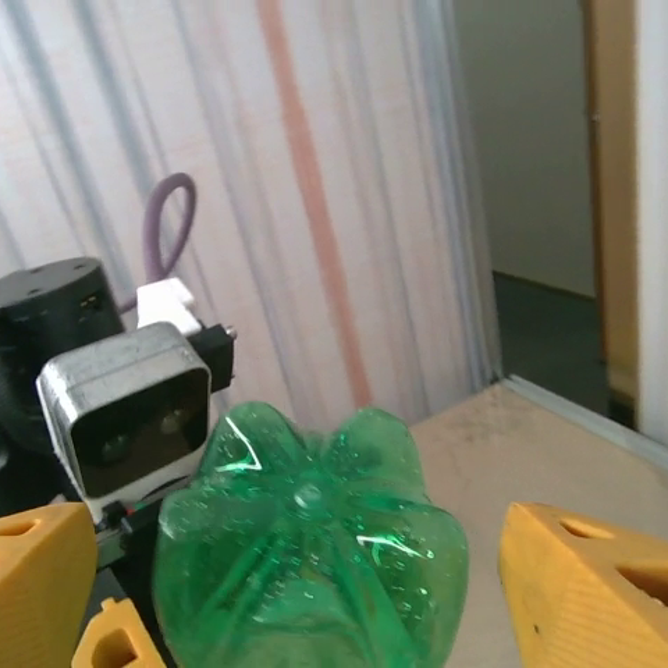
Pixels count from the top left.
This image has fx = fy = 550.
<question>From fingertips to the green bottle, what's the distance, in cm? Leave out the unit.</question>
<answer>0.4</answer>
